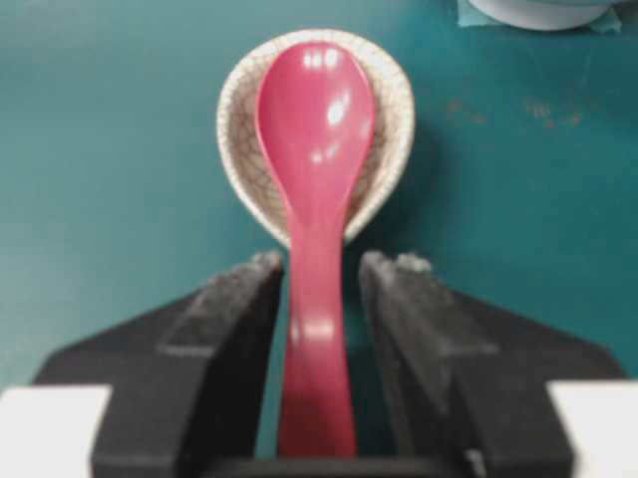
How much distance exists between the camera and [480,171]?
22.4 centimetres

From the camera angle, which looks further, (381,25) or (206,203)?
(381,25)

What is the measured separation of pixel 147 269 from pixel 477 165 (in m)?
0.12

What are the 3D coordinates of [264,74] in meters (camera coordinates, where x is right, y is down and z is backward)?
(-0.016, -0.056, -0.207)

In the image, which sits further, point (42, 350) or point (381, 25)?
point (381, 25)

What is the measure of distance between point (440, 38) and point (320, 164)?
10.7 centimetres

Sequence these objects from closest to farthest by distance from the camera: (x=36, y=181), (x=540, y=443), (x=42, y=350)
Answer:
(x=540, y=443) → (x=42, y=350) → (x=36, y=181)

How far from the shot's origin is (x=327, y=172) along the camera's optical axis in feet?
0.63

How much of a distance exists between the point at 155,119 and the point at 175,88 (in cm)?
1.8

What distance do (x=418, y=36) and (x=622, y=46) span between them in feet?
0.27

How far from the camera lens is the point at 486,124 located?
237mm

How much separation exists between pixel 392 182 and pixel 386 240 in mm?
25

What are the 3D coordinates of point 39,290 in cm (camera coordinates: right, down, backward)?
(-8.7, 1.3, -20.5)

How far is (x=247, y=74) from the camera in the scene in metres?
0.21

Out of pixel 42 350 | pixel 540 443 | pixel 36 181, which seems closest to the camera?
pixel 540 443

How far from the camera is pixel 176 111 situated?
0.25 m

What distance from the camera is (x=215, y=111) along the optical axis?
24.8 cm

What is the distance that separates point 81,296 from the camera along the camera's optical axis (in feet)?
0.67

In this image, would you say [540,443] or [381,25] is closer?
[540,443]

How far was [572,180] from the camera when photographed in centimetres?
22.0

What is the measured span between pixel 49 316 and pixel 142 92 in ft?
0.33

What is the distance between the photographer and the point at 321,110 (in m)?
0.20

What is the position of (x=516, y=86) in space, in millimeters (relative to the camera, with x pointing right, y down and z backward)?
(77, -62, -248)
